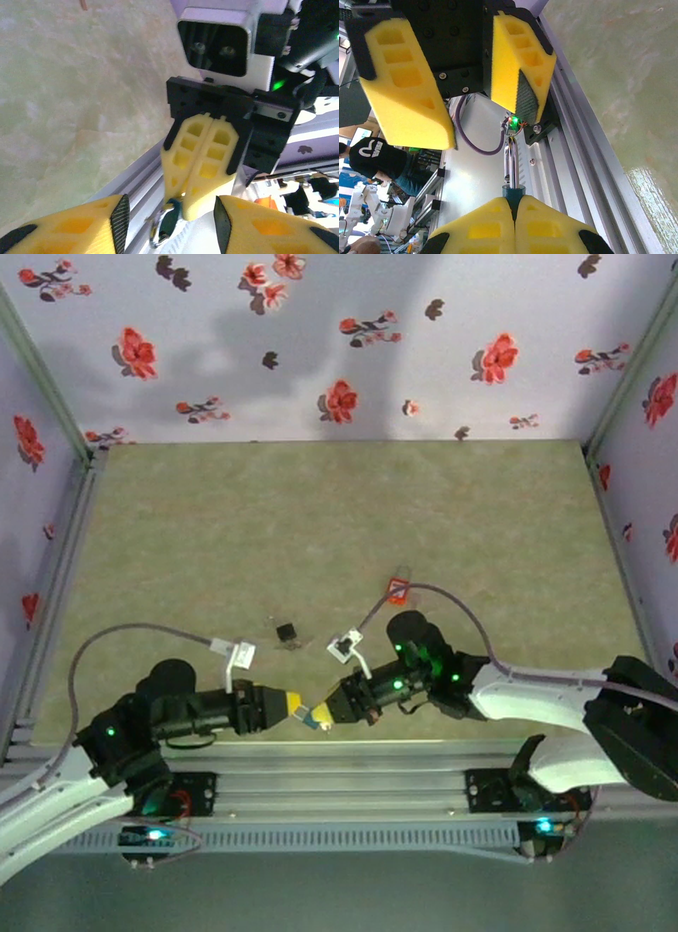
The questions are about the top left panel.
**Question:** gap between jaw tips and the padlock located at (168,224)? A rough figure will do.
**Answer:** 3 cm in a straight line.

